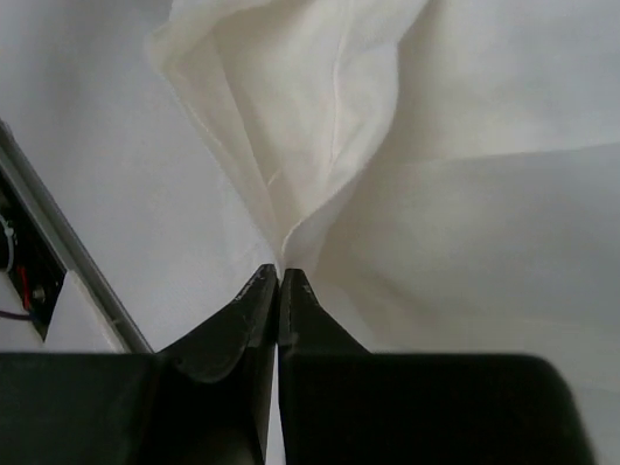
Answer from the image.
**does the spot at [151, 122] sit further than 0.7 metres away from the lens
Answer yes or no.**
No

**What distance is the spot at [334, 133] from the camera at?**
0.221 metres

**What's the camera depth reading for the spot at [613, 6]?**
0.158 metres

**Give me the range from the camera to the spot at [547, 265].**
0.180 metres

**How far back from the lens is the spot at [514, 227]?**
0.185 metres

**please estimate depth for the spot at [587, 423]**
0.179 metres

**What is the depth value of the spot at [580, 311]?**
0.175 metres

